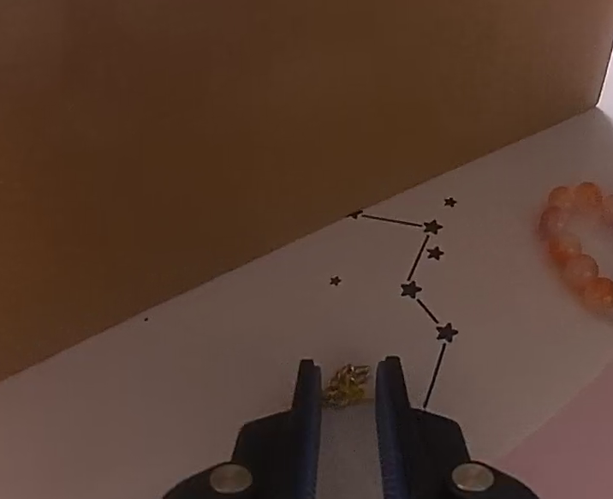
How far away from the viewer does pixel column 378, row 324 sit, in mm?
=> approximately 140 mm
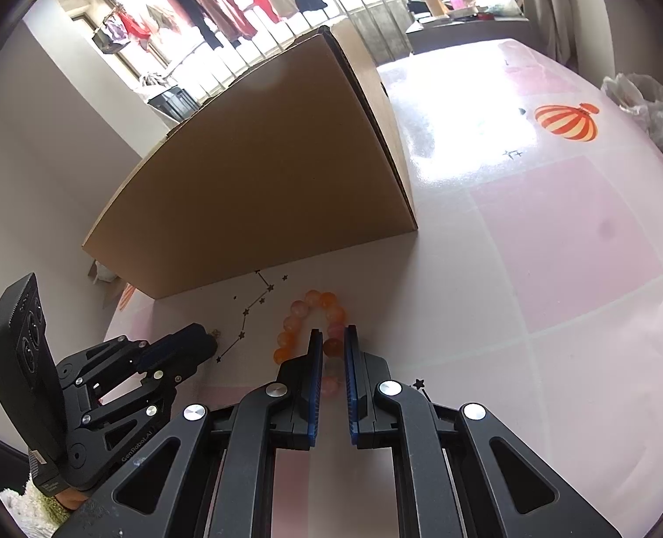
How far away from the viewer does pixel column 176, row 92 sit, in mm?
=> approximately 1137 mm
